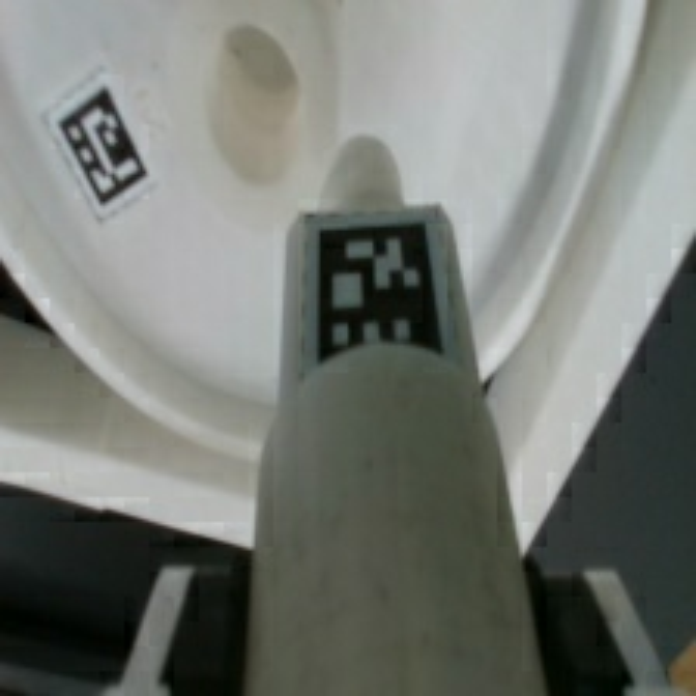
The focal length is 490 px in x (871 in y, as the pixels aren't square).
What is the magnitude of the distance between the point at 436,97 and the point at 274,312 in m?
0.07

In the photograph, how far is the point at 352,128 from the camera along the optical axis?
0.15m

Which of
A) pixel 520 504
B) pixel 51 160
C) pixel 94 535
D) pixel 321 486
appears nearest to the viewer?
pixel 321 486

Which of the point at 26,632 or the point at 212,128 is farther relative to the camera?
the point at 26,632

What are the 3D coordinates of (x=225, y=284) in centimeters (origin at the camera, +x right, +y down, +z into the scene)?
(-4.7, -1.2, 18.0)

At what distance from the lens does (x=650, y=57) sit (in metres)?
0.13

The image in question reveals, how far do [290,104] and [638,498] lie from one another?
0.20m

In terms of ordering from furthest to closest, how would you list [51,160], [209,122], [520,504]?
[520,504] → [51,160] → [209,122]

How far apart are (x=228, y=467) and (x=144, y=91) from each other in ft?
0.29

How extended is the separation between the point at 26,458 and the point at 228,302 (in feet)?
0.27

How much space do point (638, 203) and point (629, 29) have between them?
27 mm

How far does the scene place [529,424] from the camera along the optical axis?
17.5 centimetres

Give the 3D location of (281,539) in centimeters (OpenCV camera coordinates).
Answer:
(-1.0, 1.6, 7.2)

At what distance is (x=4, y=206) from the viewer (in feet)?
0.51

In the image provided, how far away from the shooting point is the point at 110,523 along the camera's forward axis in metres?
0.25

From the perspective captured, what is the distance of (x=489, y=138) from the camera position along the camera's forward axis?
154 millimetres

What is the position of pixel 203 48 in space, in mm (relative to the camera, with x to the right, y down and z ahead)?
(-36, -39, 117)

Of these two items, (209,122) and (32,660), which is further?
(32,660)

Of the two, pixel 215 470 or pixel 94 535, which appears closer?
pixel 215 470

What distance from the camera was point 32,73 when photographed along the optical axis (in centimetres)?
14.8

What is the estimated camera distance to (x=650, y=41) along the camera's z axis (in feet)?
0.43

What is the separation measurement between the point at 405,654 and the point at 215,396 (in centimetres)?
14.9

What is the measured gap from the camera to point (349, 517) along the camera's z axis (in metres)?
0.07
